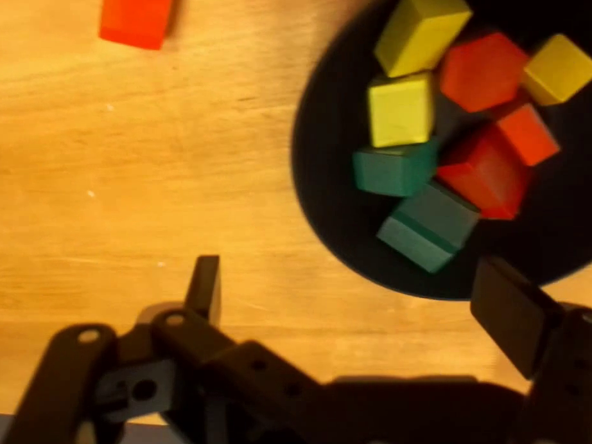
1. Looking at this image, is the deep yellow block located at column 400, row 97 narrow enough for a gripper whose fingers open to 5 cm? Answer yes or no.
yes
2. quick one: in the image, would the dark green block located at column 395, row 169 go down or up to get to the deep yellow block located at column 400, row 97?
up
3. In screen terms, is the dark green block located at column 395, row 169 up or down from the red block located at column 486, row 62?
down
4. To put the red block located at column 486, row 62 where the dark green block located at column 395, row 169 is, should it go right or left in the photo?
left
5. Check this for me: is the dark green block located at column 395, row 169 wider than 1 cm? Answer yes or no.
yes
